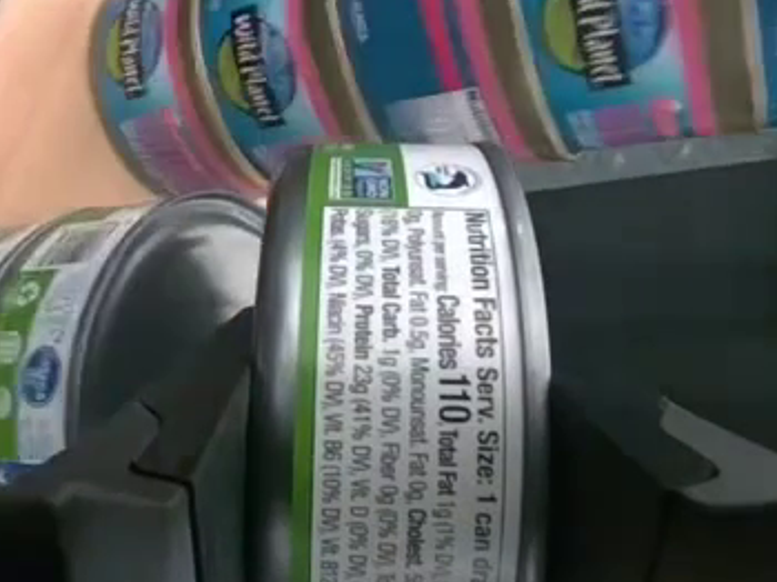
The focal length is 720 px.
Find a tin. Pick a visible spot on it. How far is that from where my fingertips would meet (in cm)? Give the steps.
Where the fingertips would meet: at (376, 344), depth: about 10.9 cm
Tin: at (398, 449), depth: about 8.1 cm
Ahead = object depth - fingertip depth = 8.1 - 10.9 = -2.8 cm
Right of the fingertips: about 0.0 cm
Down from the fingertips: about 0.7 cm
Distance = sqrt(ahead^2 + right^2 + down^2) = sqrt((-2.8)^2 + 0.0^2 + 0.7^2) = 2.9 cm
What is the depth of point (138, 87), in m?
0.199
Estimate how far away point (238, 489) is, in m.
0.081
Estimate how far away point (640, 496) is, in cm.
6.2
